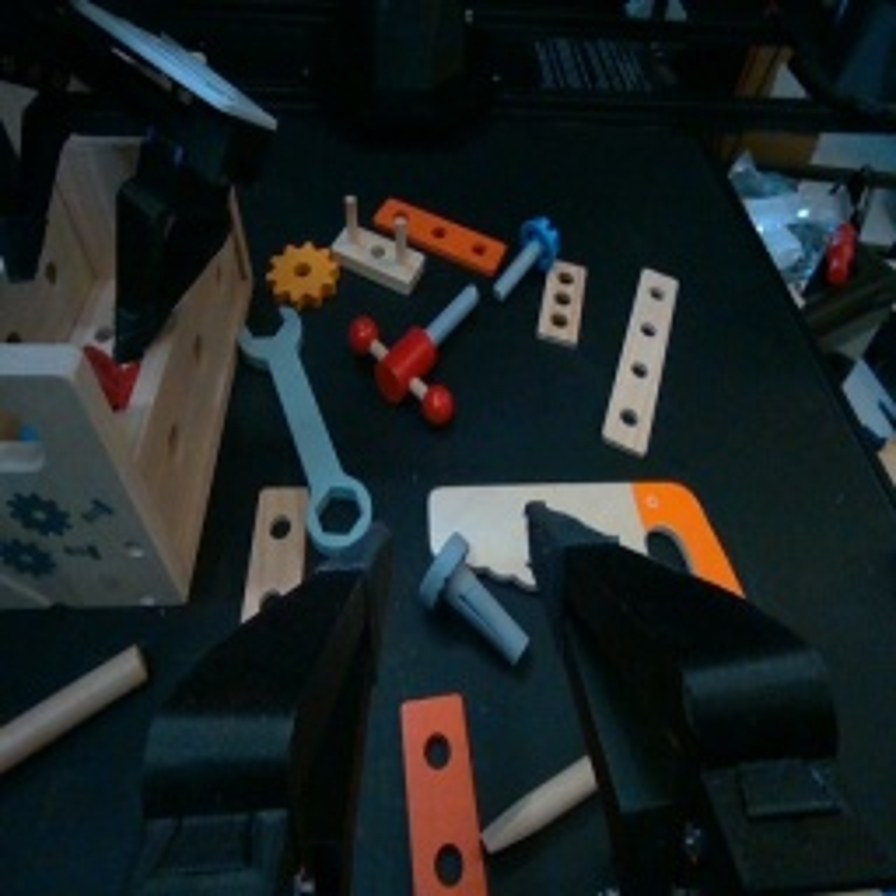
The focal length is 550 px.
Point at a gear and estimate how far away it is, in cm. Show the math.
Pixel: (306, 274)
Edge pixels: (275, 296), (331, 254)
Apparent size = √((331 - 275)² + (296 - 254)²) = 70 px
True size ≈ 4.6 cm
Depth = focal length · true size / apparent size = 550 · 4.6 / 70 = 36.1 cm
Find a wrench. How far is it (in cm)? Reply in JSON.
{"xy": [278, 351], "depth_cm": 34.3}
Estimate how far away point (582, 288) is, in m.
0.392
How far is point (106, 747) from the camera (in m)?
0.234
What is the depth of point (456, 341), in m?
0.364
